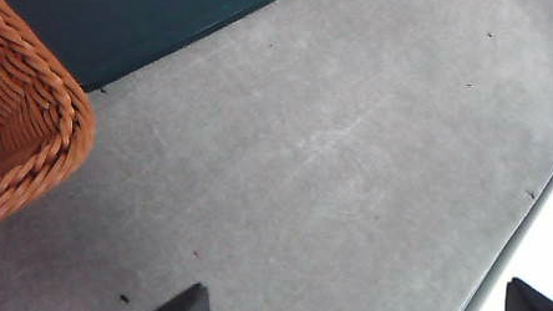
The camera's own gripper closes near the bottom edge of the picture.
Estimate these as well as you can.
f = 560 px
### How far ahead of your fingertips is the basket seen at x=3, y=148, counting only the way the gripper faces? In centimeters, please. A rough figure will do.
Roughly 16 cm.

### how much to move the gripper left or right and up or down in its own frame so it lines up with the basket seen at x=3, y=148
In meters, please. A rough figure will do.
The in-plane displacement from the gripper axis to the basket seen at x=3, y=148 amounts to 0.17 m to the left and 0.02 m down.

